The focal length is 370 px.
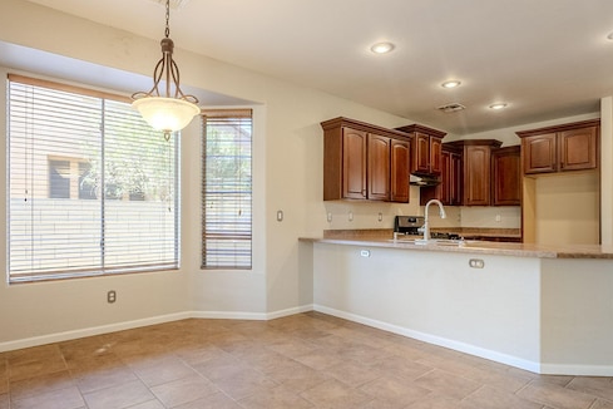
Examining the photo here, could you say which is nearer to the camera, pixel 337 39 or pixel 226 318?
pixel 337 39

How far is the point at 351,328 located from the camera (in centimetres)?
389

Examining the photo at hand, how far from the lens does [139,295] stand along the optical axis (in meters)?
3.79

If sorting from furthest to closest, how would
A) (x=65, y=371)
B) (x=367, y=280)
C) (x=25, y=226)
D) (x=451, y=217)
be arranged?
(x=451, y=217) > (x=367, y=280) > (x=25, y=226) > (x=65, y=371)

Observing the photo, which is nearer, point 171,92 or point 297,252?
point 171,92

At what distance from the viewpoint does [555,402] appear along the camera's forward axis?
2.34 m

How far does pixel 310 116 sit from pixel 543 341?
3325 mm

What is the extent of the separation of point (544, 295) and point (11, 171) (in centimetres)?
446

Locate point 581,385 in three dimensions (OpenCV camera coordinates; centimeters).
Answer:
(190, 126, 260)

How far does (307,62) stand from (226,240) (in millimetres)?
2111

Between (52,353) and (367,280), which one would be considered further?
(367,280)

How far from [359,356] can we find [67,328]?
2.68 m

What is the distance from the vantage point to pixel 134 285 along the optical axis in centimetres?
376

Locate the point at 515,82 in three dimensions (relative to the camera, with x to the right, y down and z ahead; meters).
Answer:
(2.38, -1.38, 4.44)

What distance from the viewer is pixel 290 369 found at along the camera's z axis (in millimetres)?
2775

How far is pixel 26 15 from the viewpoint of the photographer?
2818mm

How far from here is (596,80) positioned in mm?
4380

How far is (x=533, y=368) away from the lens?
2819 mm

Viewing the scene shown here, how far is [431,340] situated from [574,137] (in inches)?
150

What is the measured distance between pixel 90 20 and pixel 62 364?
2.79 meters

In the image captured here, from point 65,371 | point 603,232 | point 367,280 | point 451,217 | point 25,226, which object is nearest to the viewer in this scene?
point 65,371

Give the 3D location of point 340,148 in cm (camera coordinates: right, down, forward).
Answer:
(40, -66, 456)

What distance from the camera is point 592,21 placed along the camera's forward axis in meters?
3.14
